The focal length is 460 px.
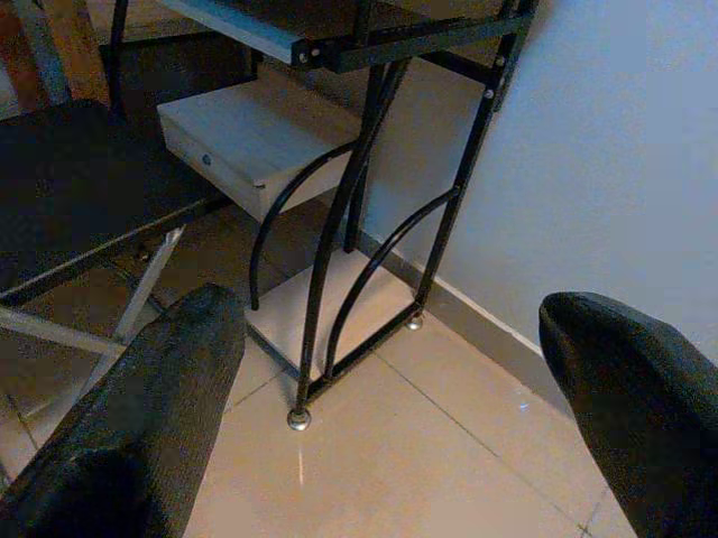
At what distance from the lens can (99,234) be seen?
52.8cm

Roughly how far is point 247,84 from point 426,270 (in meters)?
0.562

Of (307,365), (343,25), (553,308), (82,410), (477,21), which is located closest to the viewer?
(82,410)

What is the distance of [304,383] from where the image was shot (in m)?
0.753

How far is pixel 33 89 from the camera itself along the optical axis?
1.073 m

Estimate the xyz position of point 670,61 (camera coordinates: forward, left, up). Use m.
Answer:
(0.526, -0.362, 0.237)

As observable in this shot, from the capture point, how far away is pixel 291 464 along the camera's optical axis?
0.759 meters

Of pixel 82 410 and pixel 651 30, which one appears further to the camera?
pixel 651 30

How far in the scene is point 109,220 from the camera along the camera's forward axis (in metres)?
0.548

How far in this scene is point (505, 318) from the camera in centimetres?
86.7

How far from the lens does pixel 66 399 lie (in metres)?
0.798

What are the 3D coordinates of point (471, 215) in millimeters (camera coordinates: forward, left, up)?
(810, -201, 88)

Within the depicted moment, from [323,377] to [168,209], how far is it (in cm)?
40.3

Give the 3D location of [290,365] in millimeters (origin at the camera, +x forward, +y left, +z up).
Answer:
(892, 135, -198)

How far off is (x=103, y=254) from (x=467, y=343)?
28.11 inches

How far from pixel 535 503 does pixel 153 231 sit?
28.54 inches

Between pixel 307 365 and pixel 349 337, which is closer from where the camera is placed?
pixel 307 365

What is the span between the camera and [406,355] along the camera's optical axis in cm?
93.6

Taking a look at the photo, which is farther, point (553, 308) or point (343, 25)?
point (343, 25)

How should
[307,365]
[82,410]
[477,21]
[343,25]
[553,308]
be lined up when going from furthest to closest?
[307,365]
[477,21]
[343,25]
[553,308]
[82,410]

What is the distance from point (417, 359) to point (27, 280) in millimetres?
679

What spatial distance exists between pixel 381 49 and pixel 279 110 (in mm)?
546

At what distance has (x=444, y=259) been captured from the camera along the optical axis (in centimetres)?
90.6
